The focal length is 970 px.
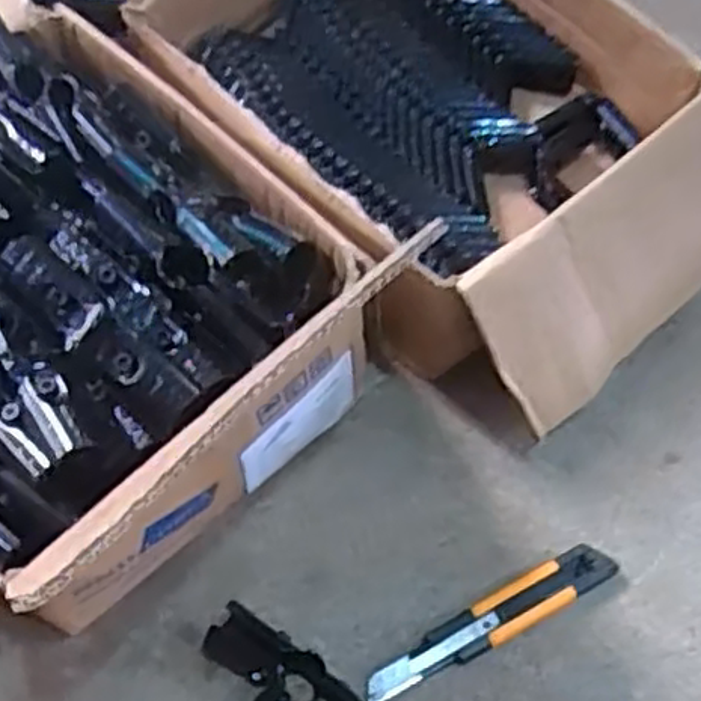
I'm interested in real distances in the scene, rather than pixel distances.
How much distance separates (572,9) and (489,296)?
0.912 feet

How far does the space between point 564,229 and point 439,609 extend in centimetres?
26.4

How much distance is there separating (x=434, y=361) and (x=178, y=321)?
0.733 feet

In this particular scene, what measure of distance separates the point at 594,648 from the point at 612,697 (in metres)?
0.03

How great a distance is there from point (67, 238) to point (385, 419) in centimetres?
25.9

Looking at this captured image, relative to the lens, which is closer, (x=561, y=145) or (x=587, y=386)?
(x=587, y=386)

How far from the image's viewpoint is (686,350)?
74.8 cm

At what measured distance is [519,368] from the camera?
0.64 meters

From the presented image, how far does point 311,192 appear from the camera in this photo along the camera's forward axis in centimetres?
65.6

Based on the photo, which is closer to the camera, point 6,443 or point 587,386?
point 6,443

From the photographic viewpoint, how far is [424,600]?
642 mm

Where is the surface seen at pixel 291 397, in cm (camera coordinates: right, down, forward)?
(-3.6, 3.0, 60.3)

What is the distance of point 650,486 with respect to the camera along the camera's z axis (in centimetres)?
68.6

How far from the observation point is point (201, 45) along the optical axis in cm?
77.9

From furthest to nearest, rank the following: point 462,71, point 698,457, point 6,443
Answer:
point 462,71, point 698,457, point 6,443

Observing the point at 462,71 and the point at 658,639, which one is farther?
the point at 462,71

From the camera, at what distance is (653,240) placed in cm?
66.7

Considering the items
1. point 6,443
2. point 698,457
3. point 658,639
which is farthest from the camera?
point 698,457

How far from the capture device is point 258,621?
61.7 centimetres

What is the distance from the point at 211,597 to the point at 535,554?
22.4 centimetres

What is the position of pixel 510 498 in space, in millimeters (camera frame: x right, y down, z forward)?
(114, 106, 681)

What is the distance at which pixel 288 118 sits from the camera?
0.76m

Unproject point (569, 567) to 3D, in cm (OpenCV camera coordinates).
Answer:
(15.0, 14.9, 64.7)
